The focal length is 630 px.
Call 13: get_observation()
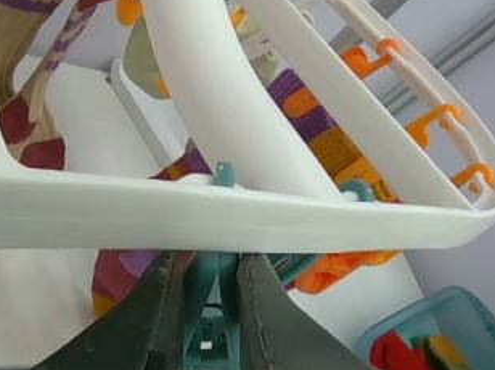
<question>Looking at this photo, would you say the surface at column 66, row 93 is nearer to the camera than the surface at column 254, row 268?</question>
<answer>No.</answer>
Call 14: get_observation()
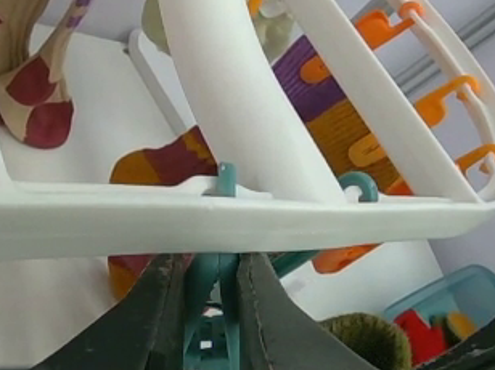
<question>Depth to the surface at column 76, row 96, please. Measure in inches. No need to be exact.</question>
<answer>26 inches.</answer>
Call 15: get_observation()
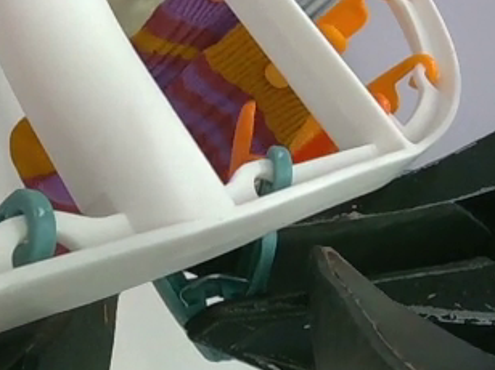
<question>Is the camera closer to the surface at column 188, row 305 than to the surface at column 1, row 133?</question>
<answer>Yes.</answer>
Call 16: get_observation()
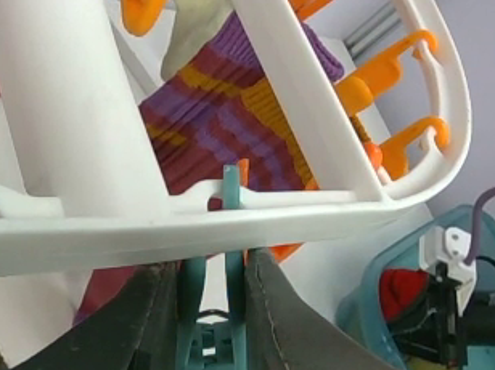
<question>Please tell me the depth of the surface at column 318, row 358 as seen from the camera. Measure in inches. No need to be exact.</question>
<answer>3 inches.</answer>
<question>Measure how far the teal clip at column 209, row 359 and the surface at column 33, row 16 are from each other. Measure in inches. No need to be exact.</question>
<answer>3 inches.</answer>
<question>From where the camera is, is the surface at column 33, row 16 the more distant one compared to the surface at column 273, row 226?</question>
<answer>No.</answer>
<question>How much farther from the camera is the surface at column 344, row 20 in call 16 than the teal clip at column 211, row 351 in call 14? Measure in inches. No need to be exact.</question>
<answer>36 inches.</answer>
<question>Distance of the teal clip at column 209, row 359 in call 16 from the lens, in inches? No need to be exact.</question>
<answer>5 inches.</answer>
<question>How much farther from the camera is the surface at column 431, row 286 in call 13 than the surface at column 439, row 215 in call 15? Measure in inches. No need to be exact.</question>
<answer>31 inches.</answer>
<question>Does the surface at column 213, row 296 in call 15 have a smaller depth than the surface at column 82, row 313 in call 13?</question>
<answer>Yes.</answer>
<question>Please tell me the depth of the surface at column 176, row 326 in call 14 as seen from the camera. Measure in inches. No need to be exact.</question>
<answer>4 inches.</answer>
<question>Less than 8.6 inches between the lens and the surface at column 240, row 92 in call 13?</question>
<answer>Yes.</answer>
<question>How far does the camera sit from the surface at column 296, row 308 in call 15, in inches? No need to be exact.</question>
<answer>6 inches.</answer>
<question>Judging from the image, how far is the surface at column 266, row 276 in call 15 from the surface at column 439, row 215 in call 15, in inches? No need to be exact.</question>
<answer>2 inches.</answer>
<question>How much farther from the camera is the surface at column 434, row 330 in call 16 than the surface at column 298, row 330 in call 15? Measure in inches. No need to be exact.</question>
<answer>19 inches.</answer>
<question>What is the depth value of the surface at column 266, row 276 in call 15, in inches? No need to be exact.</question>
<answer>6 inches.</answer>
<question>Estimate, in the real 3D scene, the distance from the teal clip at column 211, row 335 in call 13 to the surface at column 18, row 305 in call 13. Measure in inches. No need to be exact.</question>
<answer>17 inches.</answer>
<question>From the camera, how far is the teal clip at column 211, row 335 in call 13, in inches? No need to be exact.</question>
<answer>5 inches.</answer>
